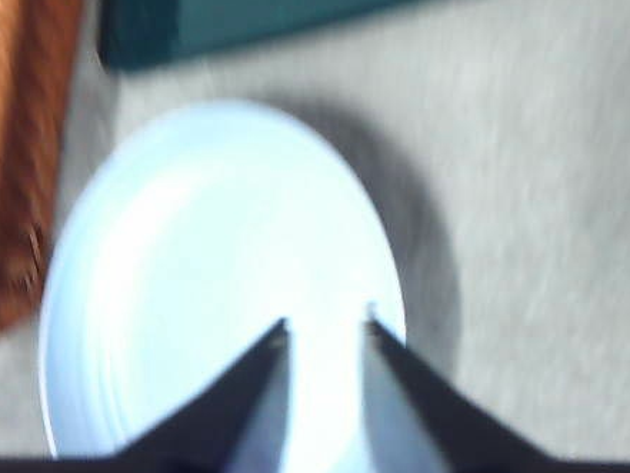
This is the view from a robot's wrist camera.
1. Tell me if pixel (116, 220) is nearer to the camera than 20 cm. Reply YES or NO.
NO
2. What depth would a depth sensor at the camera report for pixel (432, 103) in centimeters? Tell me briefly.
The scene depth at pixel (432, 103) is 25.0 cm.
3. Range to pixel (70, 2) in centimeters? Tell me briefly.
Along the camera's viewing axis, pixel (70, 2) is 34.5 cm out.
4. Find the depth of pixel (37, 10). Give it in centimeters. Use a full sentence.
From the viewpoint of this photo, pixel (37, 10) is 31.8 cm away.
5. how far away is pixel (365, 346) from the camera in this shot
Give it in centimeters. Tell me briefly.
The depth of pixel (365, 346) is 12.6 cm.
